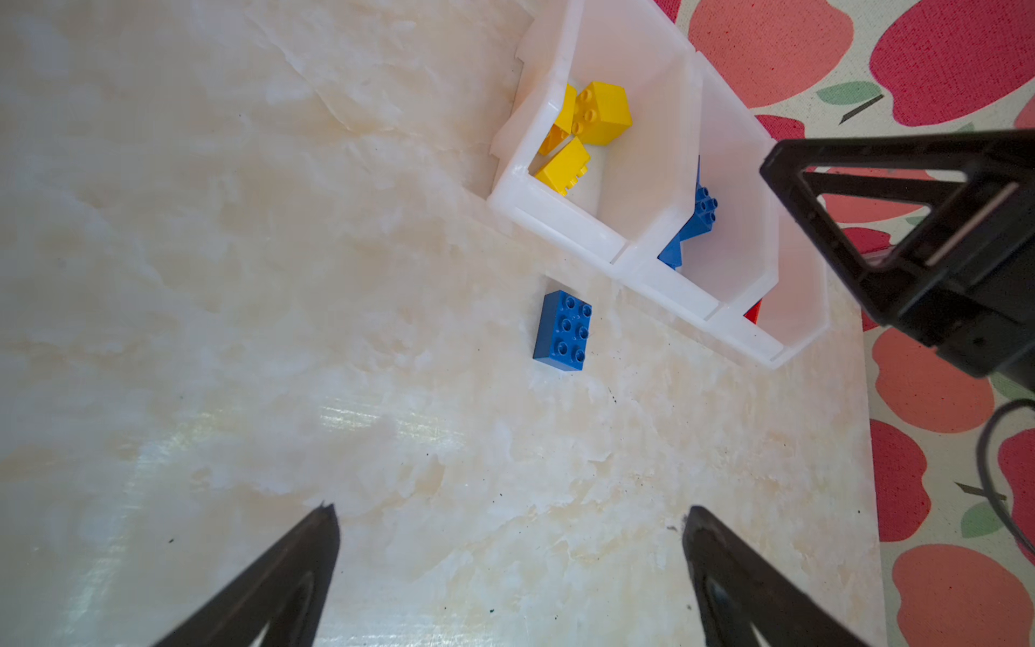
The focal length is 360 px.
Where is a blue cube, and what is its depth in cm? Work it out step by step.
Position in the image: (562, 338)
Edge pixels: (556, 368), (570, 295)
Size in the image = sqrt((570 - 556)^2 + (368 - 295)^2) = 74 px
Actual size: about 5.1 cm
Depth = focal length * actual size / size in the image = 360 * 5.1 / 74 = 24.8 cm
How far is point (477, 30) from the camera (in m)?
0.280
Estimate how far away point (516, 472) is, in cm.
24.4
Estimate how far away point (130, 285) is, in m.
0.158
